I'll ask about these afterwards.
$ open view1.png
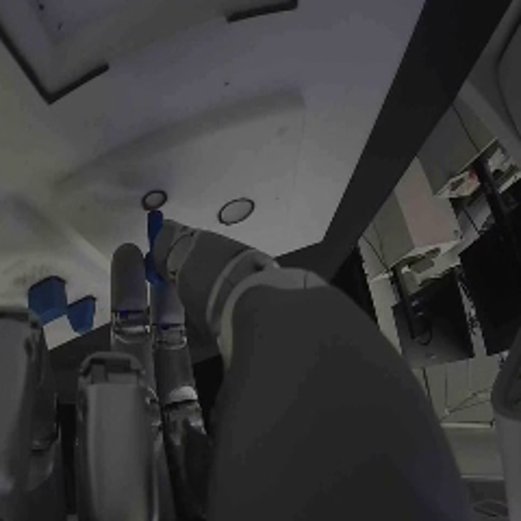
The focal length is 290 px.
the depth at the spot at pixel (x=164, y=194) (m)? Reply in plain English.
Close to 0.135 m.
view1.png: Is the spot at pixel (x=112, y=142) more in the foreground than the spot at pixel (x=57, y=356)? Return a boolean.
True
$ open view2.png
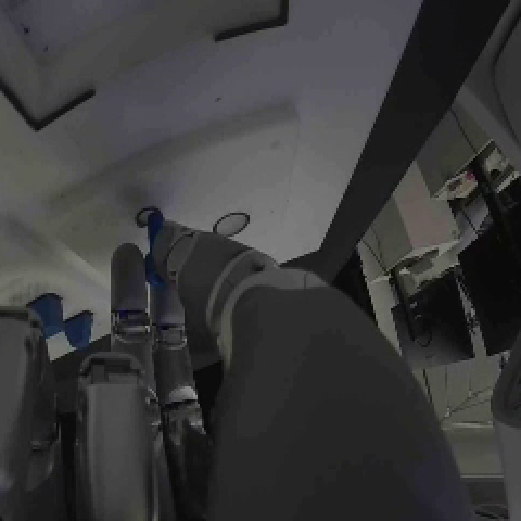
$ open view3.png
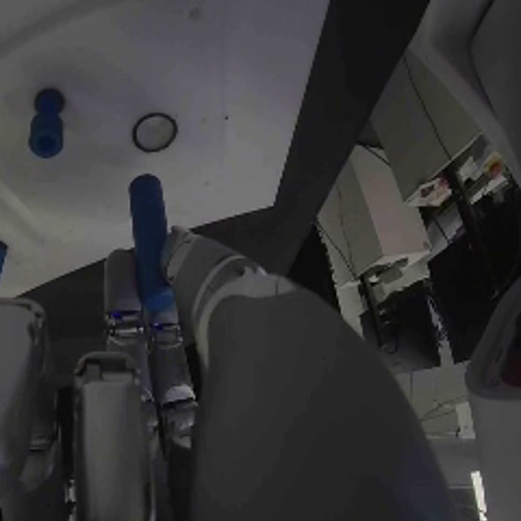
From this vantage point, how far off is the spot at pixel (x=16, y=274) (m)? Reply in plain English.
Roughly 0.176 m.
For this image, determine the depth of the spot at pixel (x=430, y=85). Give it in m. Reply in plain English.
Its depth is about 0.874 m.
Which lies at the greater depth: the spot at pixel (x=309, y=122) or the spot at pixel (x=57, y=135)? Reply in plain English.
Farther: the spot at pixel (x=309, y=122)
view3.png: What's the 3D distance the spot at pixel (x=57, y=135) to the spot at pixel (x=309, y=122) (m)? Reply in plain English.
Around 0.148 m.
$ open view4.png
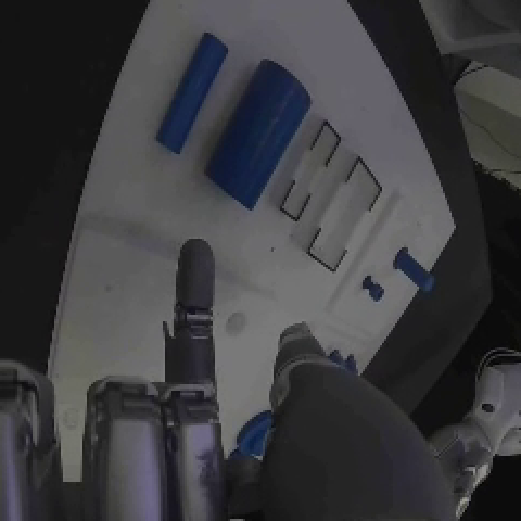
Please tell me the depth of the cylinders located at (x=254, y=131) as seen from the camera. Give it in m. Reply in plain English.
Roughly 0.153 m.
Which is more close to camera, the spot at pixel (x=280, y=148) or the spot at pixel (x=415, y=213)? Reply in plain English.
The spot at pixel (x=280, y=148) is in front.
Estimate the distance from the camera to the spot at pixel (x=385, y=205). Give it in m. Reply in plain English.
The camera is 0.270 m from the spot at pixel (x=385, y=205).
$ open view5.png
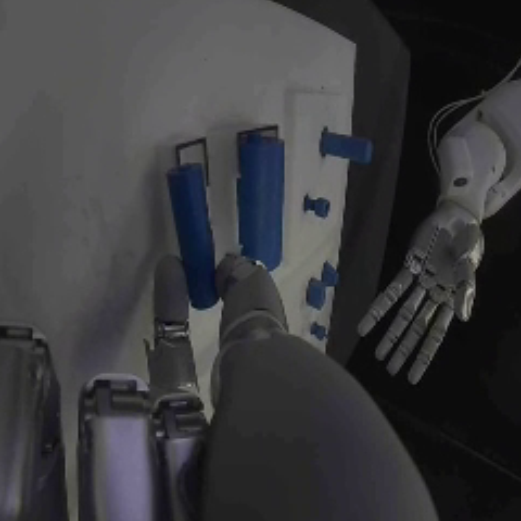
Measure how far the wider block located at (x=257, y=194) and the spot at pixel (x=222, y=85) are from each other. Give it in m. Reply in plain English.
roughly 0.056 m
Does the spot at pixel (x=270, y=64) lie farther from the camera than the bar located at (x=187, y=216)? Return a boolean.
True
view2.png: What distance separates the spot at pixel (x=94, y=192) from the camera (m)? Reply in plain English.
Looks like 0.107 m.
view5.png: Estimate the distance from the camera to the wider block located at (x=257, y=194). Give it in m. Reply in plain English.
It's roughly 0.160 m from the lens.
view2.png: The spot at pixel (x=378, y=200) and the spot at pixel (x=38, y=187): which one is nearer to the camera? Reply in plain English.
That would be the spot at pixel (x=38, y=187).
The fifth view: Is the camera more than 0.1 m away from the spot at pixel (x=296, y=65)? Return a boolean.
True
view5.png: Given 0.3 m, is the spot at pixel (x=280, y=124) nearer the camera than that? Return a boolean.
True
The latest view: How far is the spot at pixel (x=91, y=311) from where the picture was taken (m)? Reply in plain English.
Its depth is about 0.115 m.
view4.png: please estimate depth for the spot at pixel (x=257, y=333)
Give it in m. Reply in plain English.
0.254 m.
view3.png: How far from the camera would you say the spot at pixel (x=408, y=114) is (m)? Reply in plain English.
About 0.973 m.
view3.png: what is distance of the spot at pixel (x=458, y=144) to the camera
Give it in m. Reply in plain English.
Maybe 0.812 m.
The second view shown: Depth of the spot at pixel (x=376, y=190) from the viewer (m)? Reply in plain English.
Somewhere near 0.231 m.
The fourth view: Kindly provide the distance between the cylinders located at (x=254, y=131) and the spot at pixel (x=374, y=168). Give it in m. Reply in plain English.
The distance is about 0.137 m.
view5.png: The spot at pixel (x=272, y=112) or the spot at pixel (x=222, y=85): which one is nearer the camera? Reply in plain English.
The spot at pixel (x=222, y=85), it seems.
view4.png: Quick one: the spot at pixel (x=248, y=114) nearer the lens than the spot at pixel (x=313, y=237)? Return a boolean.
True
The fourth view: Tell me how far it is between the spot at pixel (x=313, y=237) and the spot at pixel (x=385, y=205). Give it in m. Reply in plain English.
Around 0.099 m, point to point.
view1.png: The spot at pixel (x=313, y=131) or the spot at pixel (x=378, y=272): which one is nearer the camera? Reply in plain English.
the spot at pixel (x=313, y=131)
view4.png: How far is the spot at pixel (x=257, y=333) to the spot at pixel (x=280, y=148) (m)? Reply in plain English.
Roughly 0.138 m.
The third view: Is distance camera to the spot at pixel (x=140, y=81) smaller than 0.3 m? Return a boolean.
True
